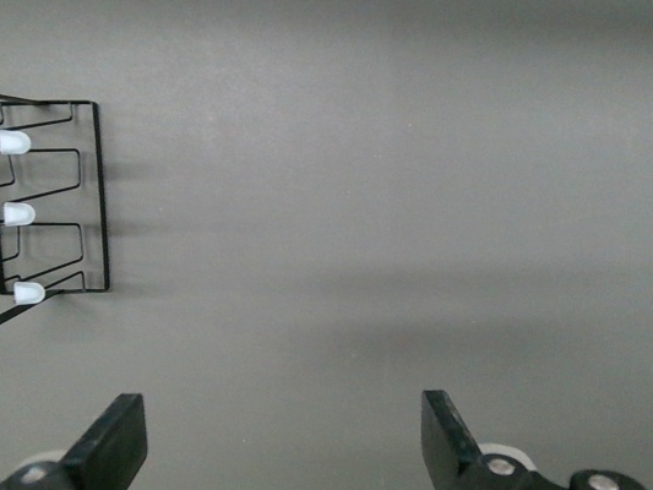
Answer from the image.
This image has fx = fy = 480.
depth from camera for pixel (x=123, y=436)
(in inches) Format: JSON
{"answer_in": 5.2}

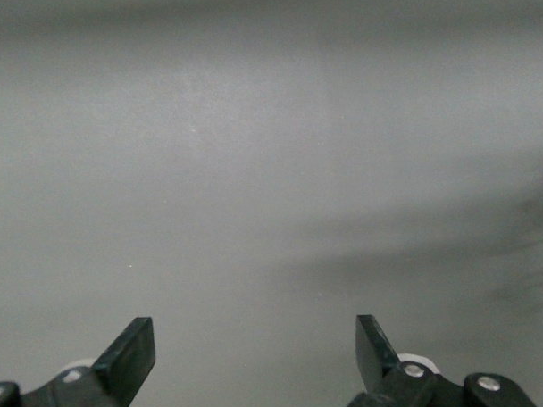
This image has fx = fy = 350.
depth from camera for pixel (x=229, y=284)
(in inches) Format: JSON
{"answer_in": 22.9}

